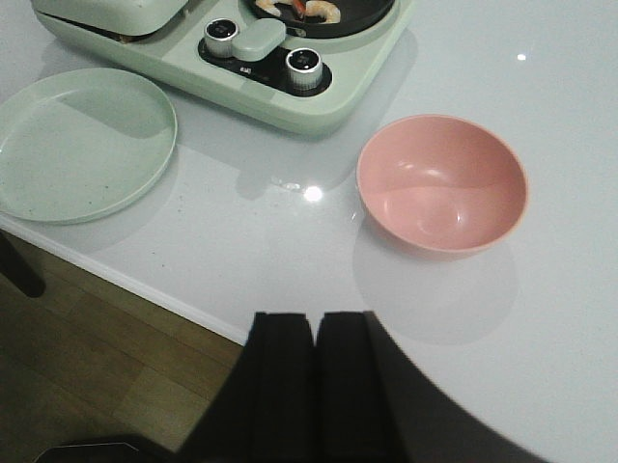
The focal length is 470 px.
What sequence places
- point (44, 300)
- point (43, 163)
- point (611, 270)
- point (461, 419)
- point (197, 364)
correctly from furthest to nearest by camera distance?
point (44, 300)
point (197, 364)
point (43, 163)
point (611, 270)
point (461, 419)

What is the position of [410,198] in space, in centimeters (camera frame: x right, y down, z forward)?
(9.4, -2.0, 42.5)

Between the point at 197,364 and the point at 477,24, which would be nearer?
the point at 477,24

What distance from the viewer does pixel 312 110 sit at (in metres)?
0.415

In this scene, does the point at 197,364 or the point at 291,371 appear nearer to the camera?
the point at 291,371

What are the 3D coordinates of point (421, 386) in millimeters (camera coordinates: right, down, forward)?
(20, 29, 83)

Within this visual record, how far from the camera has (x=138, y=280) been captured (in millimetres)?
396

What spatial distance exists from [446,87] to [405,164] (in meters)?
0.132

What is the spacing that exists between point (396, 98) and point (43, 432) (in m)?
1.057

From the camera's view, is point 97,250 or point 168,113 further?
point 168,113

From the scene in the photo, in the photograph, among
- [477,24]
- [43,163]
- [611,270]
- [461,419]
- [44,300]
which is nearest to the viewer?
[461,419]

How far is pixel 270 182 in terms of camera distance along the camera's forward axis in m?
0.448

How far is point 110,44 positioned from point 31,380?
959 millimetres

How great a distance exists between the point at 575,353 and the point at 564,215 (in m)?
0.126

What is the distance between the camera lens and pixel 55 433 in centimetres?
105.7

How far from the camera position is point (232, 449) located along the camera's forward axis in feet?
0.231

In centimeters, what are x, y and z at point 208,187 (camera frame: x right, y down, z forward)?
(-9.2, -3.1, 44.4)

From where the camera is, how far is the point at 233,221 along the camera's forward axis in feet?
1.398

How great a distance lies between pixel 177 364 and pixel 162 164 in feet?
2.709

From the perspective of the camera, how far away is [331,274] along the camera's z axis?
400 millimetres

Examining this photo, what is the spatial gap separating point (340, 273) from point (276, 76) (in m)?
0.187

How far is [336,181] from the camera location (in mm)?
450

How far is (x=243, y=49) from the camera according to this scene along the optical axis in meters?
0.390
